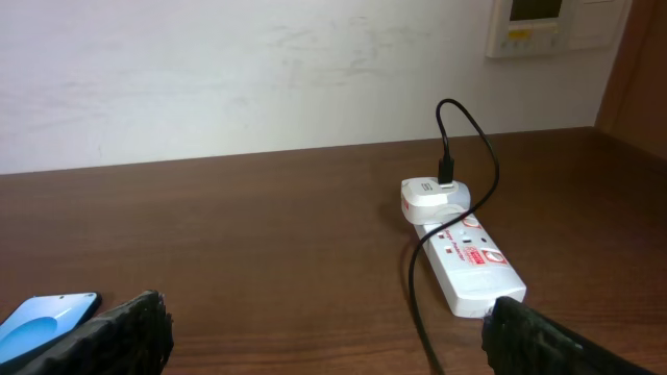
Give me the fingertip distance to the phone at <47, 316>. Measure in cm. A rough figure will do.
34
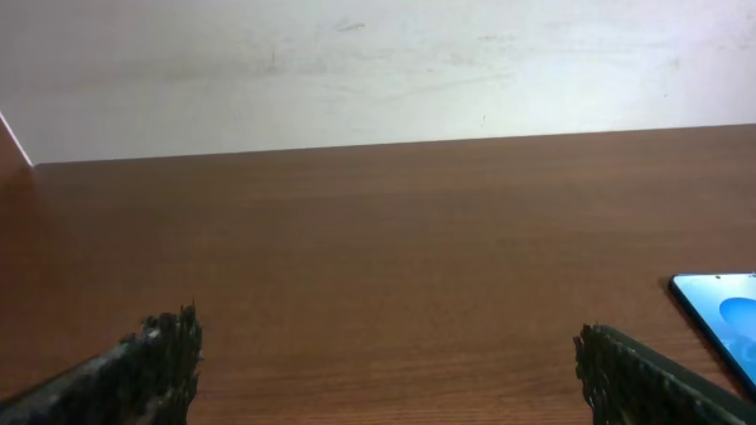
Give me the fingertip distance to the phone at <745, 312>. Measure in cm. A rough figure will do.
34
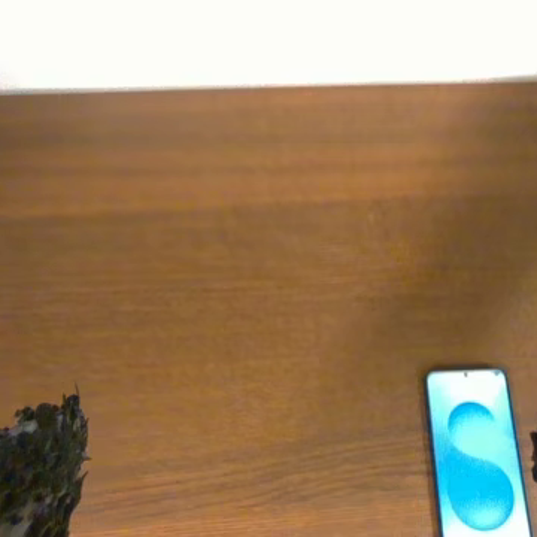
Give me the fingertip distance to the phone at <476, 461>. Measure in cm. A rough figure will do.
37
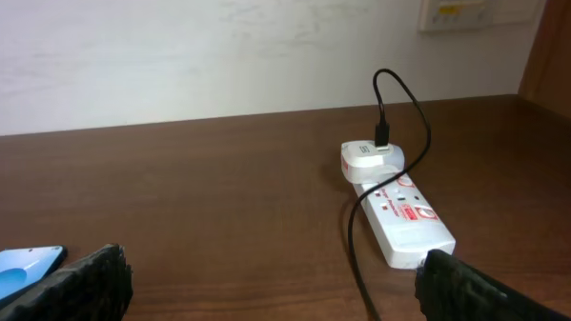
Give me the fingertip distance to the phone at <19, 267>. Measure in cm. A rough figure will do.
34
